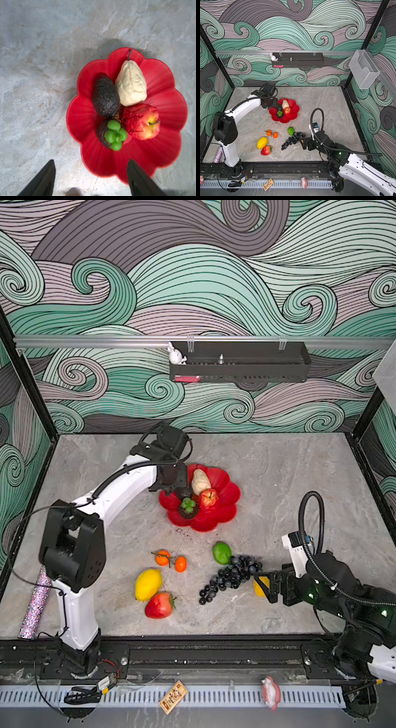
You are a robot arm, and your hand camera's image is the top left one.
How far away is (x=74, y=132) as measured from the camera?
0.667 ft

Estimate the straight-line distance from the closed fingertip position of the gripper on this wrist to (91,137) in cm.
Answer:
14.2

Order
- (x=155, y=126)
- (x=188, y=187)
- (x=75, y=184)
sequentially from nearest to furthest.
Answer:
1. (x=155, y=126)
2. (x=75, y=184)
3. (x=188, y=187)

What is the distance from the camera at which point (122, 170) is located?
223mm

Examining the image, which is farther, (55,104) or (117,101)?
(55,104)

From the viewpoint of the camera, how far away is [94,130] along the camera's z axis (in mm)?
247

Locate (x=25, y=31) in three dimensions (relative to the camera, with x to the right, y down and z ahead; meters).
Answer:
(-0.166, -0.144, 0.245)

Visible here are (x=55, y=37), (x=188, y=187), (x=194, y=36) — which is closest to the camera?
(x=55, y=37)

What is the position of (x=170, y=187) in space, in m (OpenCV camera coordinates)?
(0.180, 0.211, 0.283)

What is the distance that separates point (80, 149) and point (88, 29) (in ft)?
0.896

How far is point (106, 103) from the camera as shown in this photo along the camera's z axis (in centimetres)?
21.1

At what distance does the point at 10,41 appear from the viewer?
0.237 m

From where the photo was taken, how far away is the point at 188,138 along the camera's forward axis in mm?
306

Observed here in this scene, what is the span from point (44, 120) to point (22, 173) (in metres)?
0.113

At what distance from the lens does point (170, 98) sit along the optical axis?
10.24 inches

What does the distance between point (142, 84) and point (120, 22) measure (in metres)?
0.179

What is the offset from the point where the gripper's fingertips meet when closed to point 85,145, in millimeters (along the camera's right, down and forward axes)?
(-18, 33, 117)

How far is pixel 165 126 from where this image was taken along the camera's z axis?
261mm

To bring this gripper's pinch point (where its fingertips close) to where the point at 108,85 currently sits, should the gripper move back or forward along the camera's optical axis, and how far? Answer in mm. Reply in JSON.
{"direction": "forward", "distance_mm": 124}

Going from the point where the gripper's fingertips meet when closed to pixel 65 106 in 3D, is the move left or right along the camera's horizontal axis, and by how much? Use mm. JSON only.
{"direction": "left", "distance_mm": 70}

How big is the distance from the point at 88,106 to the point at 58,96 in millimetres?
74

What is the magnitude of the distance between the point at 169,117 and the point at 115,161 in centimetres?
15.5

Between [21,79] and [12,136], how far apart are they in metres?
0.116

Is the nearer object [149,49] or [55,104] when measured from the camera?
[55,104]

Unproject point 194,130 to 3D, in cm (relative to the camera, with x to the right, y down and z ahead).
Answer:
(25.9, 8.2, 31.2)

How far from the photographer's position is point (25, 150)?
223 millimetres

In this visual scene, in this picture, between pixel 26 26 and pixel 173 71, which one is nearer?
pixel 26 26
